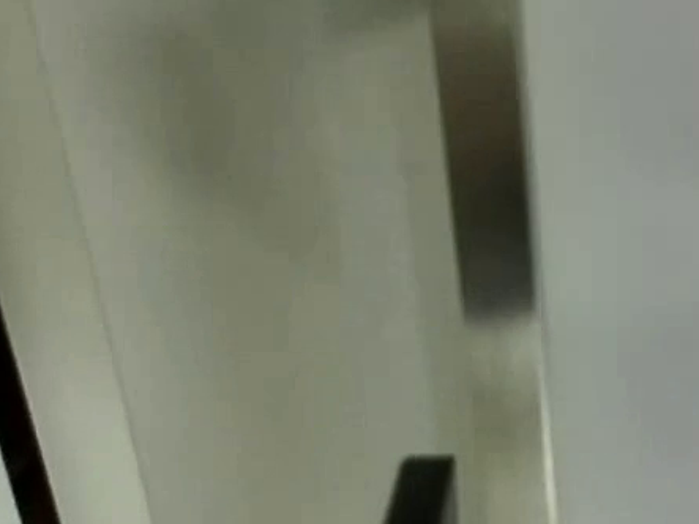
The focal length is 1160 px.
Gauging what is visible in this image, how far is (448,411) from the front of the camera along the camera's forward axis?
21.8 cm

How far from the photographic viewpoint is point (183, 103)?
0.692 ft

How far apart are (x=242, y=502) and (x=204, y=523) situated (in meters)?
0.010

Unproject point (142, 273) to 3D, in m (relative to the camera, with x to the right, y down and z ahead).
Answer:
(-0.037, 0.003, 0.224)

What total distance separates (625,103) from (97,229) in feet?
0.324

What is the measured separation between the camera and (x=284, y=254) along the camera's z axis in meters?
0.216

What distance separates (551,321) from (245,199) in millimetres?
59

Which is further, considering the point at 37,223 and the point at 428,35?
the point at 37,223

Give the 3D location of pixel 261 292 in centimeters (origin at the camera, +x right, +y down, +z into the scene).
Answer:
(-1.6, 0.6, 21.9)

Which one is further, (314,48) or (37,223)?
(37,223)

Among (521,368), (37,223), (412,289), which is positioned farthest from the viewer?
(37,223)

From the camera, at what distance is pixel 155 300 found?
0.226m

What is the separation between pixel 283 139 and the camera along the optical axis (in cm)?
20.9

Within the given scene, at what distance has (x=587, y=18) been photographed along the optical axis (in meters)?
0.191

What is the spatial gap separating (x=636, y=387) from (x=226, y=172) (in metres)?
0.083

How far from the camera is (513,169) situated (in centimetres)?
17.9

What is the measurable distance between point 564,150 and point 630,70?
0.69 inches

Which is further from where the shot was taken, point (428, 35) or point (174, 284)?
point (174, 284)

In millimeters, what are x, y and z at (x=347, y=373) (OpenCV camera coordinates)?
(0, 21, 220)

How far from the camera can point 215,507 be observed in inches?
9.36

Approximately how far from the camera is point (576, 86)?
7.66 inches

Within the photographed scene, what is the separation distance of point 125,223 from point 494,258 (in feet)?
0.240

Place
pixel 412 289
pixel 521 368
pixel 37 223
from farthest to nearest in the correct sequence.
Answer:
1. pixel 37 223
2. pixel 412 289
3. pixel 521 368
